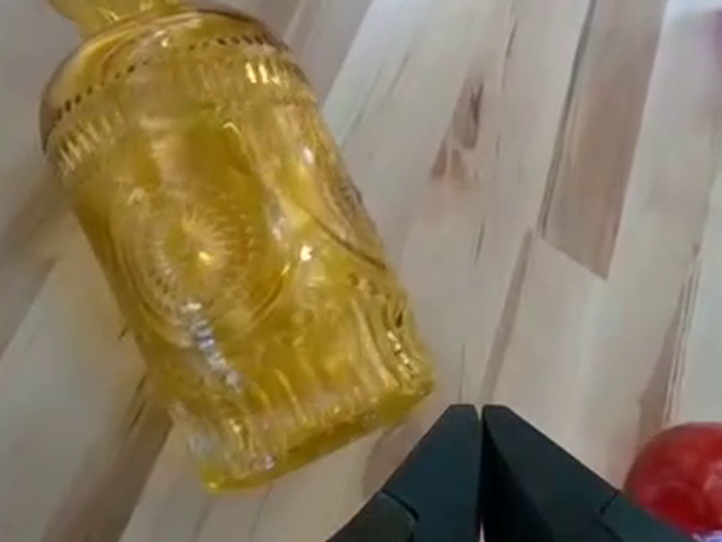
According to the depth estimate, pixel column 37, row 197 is 18.7 cm from the camera.
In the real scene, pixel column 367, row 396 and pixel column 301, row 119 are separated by 6.1 cm, point to point.
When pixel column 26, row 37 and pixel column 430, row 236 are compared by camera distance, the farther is pixel column 430, row 236.
